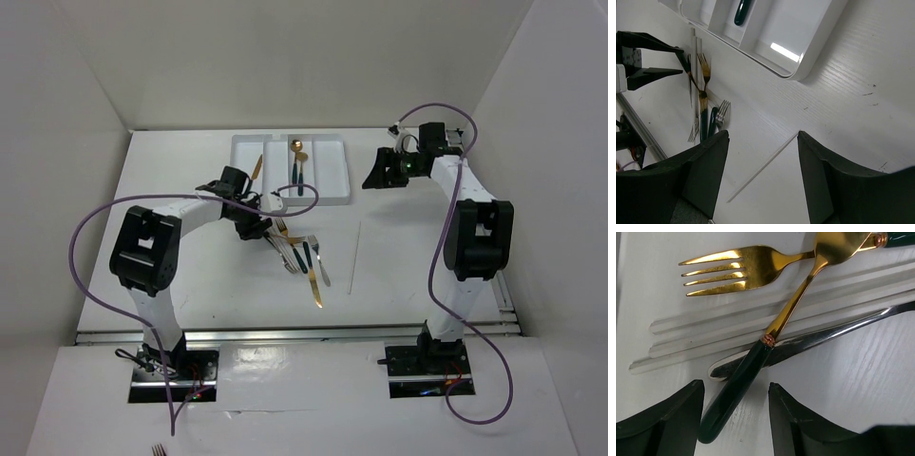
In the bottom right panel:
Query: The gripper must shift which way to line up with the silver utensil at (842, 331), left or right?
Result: right
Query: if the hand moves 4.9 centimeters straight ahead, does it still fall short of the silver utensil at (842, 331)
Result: Nope
